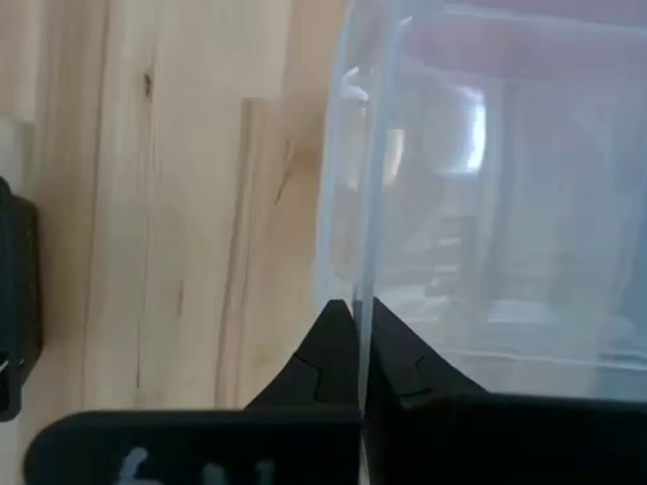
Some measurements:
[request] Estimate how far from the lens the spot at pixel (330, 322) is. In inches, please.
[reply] 3.5 in
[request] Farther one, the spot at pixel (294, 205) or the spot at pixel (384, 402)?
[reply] the spot at pixel (294, 205)
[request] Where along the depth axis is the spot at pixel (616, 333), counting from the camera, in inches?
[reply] 9.6 in
